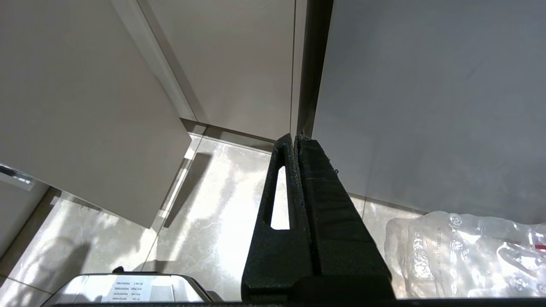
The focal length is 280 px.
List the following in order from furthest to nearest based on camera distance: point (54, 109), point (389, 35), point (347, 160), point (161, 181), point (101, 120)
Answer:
point (161, 181), point (347, 160), point (101, 120), point (54, 109), point (389, 35)

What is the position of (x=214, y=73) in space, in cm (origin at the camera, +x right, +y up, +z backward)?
(-13.4, 18.1, -63.3)

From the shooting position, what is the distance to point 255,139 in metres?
0.926

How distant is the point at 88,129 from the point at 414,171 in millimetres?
636

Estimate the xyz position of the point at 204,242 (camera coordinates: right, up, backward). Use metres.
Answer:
(-0.201, -0.264, -0.810)

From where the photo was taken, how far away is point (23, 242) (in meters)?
0.835

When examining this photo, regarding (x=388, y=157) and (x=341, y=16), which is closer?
(x=341, y=16)

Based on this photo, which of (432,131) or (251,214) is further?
(251,214)

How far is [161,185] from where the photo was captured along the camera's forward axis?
785mm

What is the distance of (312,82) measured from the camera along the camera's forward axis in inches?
23.80

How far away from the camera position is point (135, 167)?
646 millimetres

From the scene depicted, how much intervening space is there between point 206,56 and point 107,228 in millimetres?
625

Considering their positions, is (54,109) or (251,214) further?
(251,214)

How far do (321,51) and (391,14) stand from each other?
0.117m

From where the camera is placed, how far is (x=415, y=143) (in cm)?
49.6

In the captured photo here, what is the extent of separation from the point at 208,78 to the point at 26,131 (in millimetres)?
361

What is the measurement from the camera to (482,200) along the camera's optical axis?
0.586 m

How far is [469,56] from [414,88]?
7.8 cm

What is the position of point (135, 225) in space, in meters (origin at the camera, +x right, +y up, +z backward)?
(-0.421, -0.224, -0.839)

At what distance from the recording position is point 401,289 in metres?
0.700

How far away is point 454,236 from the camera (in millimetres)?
657

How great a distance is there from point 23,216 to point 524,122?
1178mm

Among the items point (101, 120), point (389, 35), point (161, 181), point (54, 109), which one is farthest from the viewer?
point (161, 181)
